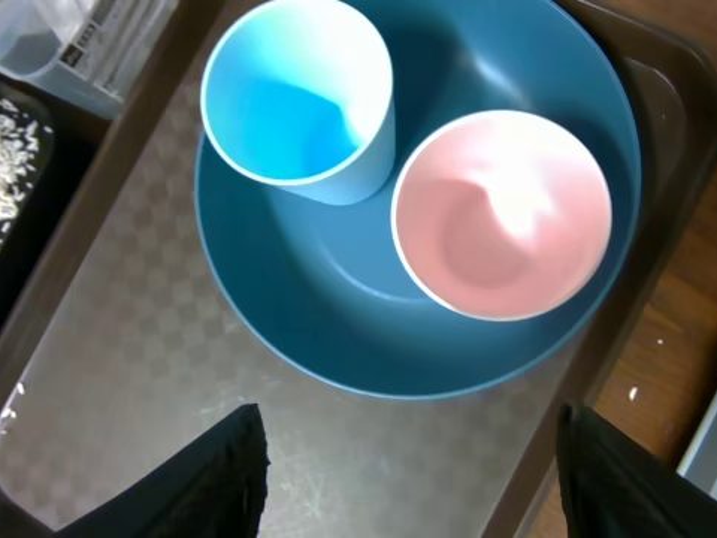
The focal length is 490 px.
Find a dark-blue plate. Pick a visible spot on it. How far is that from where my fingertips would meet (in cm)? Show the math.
Where the fingertips would meet: at (399, 444), depth ~ 9.5 cm
Dark-blue plate: at (323, 293), depth ~ 26.2 cm
Ahead = object depth - fingertip depth = 26.2 - 9.5 = 16.7 cm
Right of the fingertips ~ -4.1 cm
Down from the fingertips ~ -2.0 cm
Straight-line distance = sqrt(ahead**2 + right**2 + down**2) = sqrt(16.7**2 + (-4.1)**2 + (-2.0)**2) = 17.3 cm
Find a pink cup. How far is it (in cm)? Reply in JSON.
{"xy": [502, 199], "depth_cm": 19.5}
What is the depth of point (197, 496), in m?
0.066
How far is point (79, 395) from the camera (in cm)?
27.8
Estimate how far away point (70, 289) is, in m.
0.284
